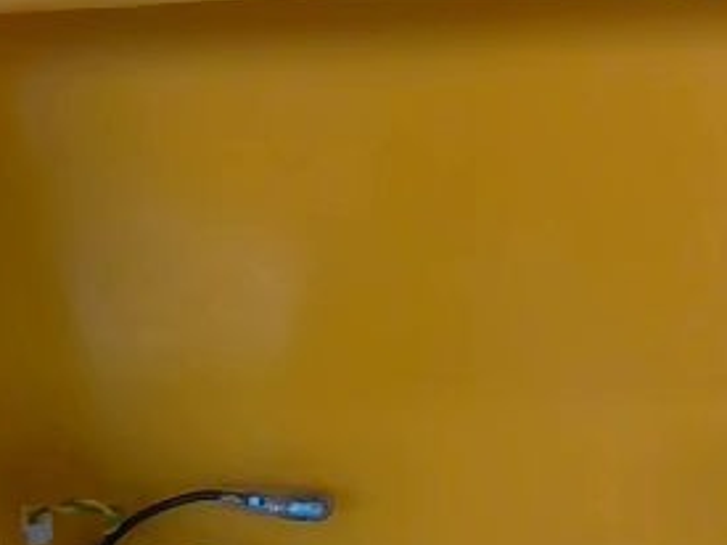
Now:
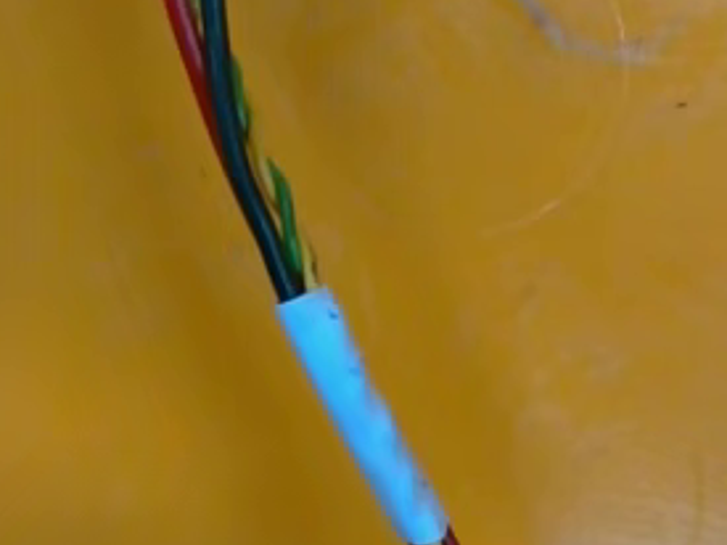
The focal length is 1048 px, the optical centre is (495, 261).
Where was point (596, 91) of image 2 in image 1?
out of view
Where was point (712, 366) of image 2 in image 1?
out of view
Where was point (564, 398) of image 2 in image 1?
out of view
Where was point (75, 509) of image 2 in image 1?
out of view
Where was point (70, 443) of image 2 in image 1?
out of view
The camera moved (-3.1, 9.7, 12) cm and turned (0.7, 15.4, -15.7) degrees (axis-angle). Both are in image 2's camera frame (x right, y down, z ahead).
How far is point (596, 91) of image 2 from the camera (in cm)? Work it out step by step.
Match in image 1: out of view, so can't triangulate
Estimated depth ≈ 10.0 cm
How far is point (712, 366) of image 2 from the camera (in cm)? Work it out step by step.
Match in image 1: out of view, so can't triangulate
Estimated depth ≈ 11.1 cm
